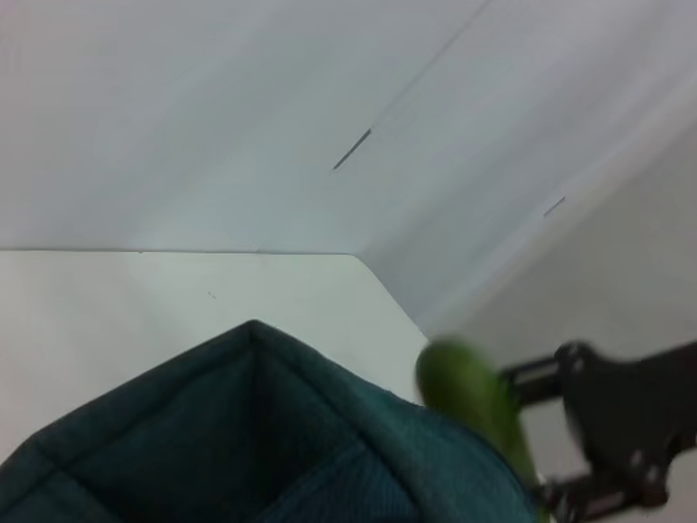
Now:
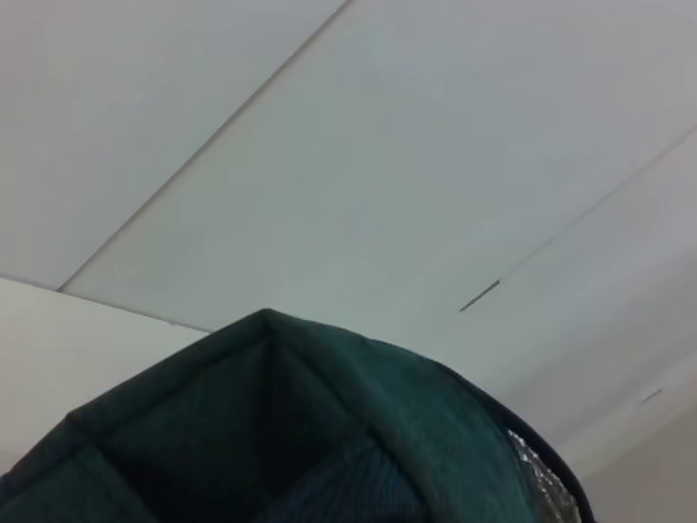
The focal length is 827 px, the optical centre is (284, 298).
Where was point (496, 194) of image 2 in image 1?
[341, 41]
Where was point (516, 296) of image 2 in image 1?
[391, 142]
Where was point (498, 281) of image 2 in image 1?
[368, 131]
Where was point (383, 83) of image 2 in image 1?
out of view
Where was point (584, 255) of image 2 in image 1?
[457, 87]
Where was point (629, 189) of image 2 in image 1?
[493, 9]
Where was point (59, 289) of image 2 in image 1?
out of view
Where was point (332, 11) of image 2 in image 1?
out of view
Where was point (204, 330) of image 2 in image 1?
[37, 248]
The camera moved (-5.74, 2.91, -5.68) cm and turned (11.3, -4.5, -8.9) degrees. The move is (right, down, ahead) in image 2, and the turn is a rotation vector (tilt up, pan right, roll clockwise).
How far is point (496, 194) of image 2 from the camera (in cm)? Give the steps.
In image 1: (341, 41)
Lens distortion: small
Corrected for the turn = (341, 41) rotated by (-11.3, 4.5, 8.9) degrees = (429, 226)
Shift in x = 429 − 496 = -67 px
Pixels from centre = 429 − 284 = 145 px
Depth = (focal length × move right − pixels from centre × move ahead) ÷ shift = (827 × (-5.74) − 145 × (-5.68)) ÷ (-67) = (-4746.98 − (-823.6)) ÷ (-67) = -3923.38 ÷ (-67) = 58.6 cm
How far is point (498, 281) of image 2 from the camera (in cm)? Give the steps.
In image 1: (368, 131)
Lens distortion: small
Corrected for the turn = (368, 131) rotated by (-11.3, 4.5, 8.9) degrees = (444, 315)
Shift in x = 444 − 498 = -54 px
Pixels from centre = 444 − 284 = 160 px
Depth = (focal length × move right − pixels from centre × move ahead) ÷ shift = (827 × (-5.74) − 160 × (-5.68)) ÷ (-54) = (-4746.98 − (-908.8)) ÷ (-54) = -3838.18 ÷ (-54) = 71.1 cm
